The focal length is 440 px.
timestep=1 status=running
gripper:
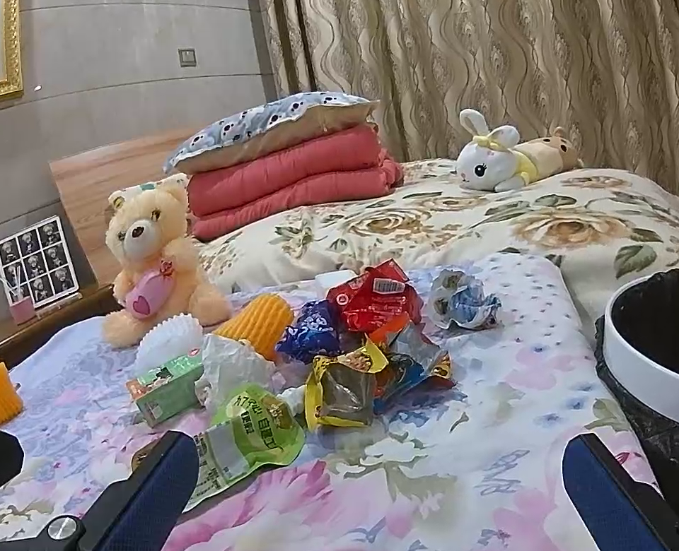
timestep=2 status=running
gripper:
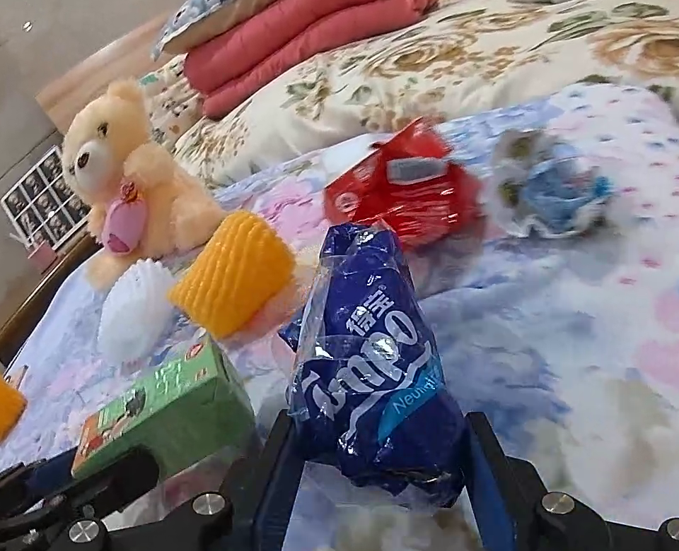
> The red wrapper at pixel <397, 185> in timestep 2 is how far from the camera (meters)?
Seen from the camera, the red wrapper at pixel <397, 185> in timestep 2 lies at a depth of 0.226 m.
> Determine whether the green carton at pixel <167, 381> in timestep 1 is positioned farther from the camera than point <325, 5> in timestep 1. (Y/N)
N
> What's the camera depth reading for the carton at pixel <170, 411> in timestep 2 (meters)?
From where the picture was taken, the carton at pixel <170, 411> in timestep 2 is about 0.163 m away.
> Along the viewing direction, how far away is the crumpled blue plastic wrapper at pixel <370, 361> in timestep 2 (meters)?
The distance between the lens and the crumpled blue plastic wrapper at pixel <370, 361> in timestep 2 is 0.113 m.
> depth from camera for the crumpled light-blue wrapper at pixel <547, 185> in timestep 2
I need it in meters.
The depth of the crumpled light-blue wrapper at pixel <547, 185> in timestep 2 is 0.194 m.
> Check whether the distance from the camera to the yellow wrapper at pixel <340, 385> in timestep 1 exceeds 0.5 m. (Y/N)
N
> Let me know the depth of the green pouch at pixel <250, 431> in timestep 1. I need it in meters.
Relative to the camera, the green pouch at pixel <250, 431> in timestep 1 sits at a depth of 0.278 m.
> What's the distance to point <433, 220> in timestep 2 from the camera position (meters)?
Relative to the camera, point <433, 220> in timestep 2 sits at a depth of 0.227 m.
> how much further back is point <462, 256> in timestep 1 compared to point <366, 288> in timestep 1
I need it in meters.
The depth of point <462, 256> in timestep 1 exceeds that of point <366, 288> in timestep 1 by 0.234 m.
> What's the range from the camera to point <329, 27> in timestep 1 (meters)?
The range from the camera to point <329, 27> in timestep 1 is 1.770 m.
